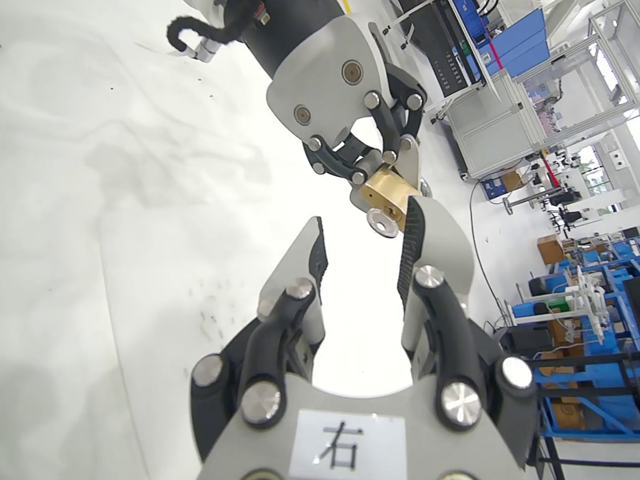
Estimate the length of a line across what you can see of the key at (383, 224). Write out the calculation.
Actual size ≈ 2.3 cm
Opposite edges: (368, 212), (396, 235)
Size in the image = √((396 − 368)² + (235 − 212)²) = 36 px
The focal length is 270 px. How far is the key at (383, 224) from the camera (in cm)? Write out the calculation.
Distance = focal length × actual size / size in the image = 270 × 2.3 / 36 = 17.2 cm
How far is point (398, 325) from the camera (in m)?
0.441
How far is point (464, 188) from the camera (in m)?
3.138
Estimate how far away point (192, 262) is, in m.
0.261
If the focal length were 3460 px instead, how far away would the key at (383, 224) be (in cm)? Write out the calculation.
Distance = focal length × actual size / size in the image = 3460 × 2.3 / 36 = 221.1 cm
